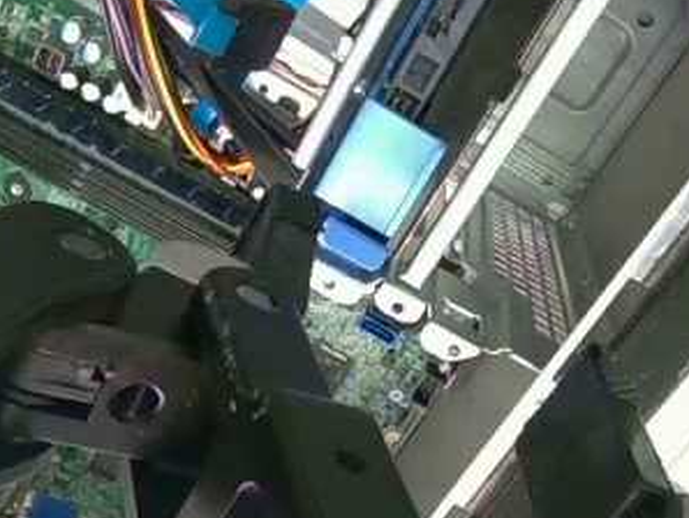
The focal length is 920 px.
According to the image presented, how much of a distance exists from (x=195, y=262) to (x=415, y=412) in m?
0.29

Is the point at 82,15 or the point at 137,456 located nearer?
the point at 137,456

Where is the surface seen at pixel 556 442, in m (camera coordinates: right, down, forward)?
(0.034, 0.029, 0.143)

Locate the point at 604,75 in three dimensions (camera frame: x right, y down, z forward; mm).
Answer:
(100, -70, 355)

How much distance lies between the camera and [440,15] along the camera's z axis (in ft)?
0.68

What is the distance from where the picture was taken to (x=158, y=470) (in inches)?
4.33

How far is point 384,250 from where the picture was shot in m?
0.22

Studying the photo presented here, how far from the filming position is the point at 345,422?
0.09 metres

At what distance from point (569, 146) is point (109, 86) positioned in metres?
0.18

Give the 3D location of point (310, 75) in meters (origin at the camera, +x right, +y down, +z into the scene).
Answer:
(-0.011, -0.060, 0.312)

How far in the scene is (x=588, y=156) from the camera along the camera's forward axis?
1.200 ft

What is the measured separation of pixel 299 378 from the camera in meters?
0.10

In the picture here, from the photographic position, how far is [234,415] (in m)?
0.10

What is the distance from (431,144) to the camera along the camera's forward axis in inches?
8.38

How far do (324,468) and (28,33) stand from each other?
12.61 inches

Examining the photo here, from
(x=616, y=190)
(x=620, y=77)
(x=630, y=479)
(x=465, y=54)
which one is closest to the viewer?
(x=630, y=479)

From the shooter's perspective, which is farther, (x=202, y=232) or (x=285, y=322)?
(x=202, y=232)

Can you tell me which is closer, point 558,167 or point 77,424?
point 77,424

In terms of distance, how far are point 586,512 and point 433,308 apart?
0.11 metres

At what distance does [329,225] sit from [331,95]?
1.23 inches

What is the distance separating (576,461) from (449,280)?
0.393 ft

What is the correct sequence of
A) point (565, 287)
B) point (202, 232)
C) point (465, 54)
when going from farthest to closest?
point (202, 232) → point (565, 287) → point (465, 54)

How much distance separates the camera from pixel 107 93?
0.36m
